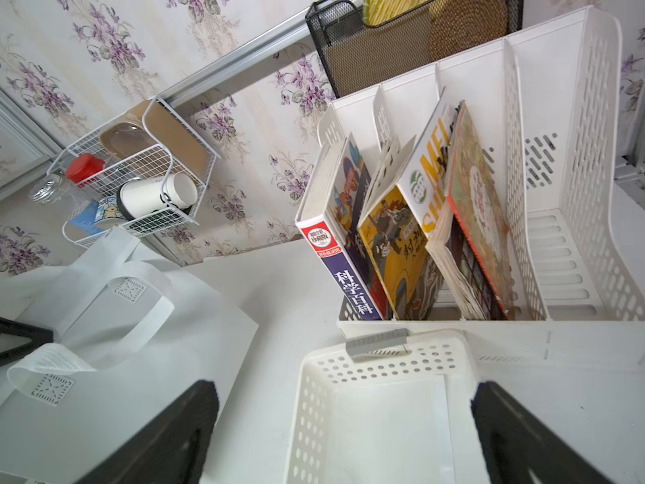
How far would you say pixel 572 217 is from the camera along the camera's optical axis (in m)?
0.389

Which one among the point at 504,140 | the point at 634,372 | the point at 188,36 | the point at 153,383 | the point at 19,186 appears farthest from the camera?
the point at 19,186

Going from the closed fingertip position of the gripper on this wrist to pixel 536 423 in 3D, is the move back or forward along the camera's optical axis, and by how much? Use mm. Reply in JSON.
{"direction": "back", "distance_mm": 27}

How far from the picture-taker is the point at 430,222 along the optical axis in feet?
0.850

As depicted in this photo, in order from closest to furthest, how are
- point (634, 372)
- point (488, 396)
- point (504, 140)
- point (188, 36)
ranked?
point (488, 396) → point (634, 372) → point (504, 140) → point (188, 36)

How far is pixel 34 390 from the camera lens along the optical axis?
0.969 feet

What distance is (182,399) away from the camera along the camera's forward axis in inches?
3.51

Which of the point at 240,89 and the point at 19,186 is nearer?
the point at 240,89

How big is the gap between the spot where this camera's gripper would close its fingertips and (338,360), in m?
0.281

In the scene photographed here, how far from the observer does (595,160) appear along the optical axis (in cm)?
30.8

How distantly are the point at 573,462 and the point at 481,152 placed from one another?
41.4 centimetres

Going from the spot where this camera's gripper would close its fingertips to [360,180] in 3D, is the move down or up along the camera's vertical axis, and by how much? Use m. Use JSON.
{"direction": "up", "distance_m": 0.130}

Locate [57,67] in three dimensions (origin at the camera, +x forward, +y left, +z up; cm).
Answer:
(59.6, 54.5, 33.6)

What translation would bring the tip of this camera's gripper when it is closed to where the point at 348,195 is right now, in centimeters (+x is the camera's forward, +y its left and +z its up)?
(23.0, -2.6, 10.3)

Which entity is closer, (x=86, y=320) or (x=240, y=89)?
(x=86, y=320)

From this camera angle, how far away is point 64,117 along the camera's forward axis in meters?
0.668

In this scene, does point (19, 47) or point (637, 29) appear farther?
point (19, 47)

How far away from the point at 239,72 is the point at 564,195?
615mm

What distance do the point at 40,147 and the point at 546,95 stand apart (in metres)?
1.025

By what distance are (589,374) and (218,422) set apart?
1.692ft

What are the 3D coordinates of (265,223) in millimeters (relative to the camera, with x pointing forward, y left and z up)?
(764, 154, 49)

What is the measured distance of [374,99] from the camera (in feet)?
1.198

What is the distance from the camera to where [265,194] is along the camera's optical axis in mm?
711

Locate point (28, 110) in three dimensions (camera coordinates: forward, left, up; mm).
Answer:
(669, 674, 282)

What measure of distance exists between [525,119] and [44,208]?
1019mm

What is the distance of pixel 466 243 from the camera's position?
282 millimetres

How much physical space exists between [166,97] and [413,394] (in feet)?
2.122
